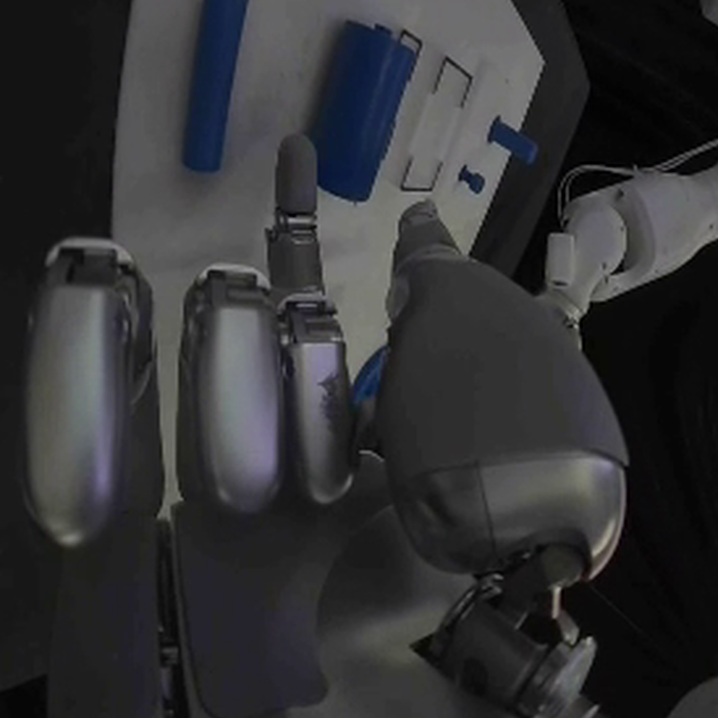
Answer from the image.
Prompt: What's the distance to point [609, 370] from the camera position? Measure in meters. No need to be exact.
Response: It's 0.92 meters away.

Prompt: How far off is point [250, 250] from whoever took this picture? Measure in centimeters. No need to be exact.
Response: 16 centimeters, roughly.

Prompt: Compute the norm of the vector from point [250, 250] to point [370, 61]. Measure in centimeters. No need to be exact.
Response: ~9 centimeters

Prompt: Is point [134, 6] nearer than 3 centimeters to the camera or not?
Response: No

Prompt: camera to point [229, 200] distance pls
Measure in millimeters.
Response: It's about 137 millimeters away.

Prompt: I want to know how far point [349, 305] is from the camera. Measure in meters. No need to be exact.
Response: It's about 0.26 meters away.

